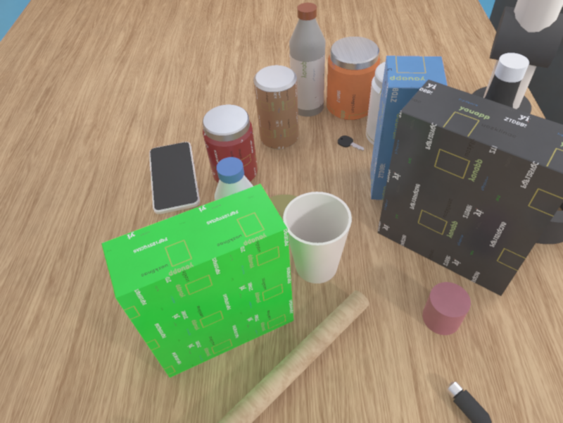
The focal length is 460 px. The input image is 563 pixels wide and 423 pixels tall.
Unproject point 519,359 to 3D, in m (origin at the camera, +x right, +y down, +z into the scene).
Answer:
(0.272, 0.169, 0.521)

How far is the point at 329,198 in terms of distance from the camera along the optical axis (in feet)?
1.83

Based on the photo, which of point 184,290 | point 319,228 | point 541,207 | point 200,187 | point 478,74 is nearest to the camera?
point 184,290

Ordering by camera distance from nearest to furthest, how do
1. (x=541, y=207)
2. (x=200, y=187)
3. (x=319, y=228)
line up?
1. (x=541, y=207)
2. (x=319, y=228)
3. (x=200, y=187)

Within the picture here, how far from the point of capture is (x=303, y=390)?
0.51 metres

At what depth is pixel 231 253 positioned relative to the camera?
409 millimetres

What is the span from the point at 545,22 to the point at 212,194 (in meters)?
0.53

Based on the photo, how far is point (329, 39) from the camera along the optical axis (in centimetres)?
97.4

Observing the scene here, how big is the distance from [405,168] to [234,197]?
0.688 ft

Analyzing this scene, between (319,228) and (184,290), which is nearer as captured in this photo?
(184,290)

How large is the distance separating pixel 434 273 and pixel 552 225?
0.532 feet

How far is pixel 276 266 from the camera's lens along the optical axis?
458 mm

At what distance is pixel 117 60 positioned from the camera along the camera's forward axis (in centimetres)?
96.3

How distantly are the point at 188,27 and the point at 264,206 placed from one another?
2.464 feet

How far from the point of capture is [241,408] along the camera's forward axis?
18.83 inches

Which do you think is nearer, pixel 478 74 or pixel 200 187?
pixel 200 187

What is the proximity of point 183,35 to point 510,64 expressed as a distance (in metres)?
0.74

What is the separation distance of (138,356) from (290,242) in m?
0.23

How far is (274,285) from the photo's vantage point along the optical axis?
19.03 inches

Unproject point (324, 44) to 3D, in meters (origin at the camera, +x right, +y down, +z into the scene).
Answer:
(0.068, -0.264, 0.724)

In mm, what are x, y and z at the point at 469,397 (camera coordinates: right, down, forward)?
(198, 195, 480)

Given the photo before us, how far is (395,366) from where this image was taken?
1.718 ft
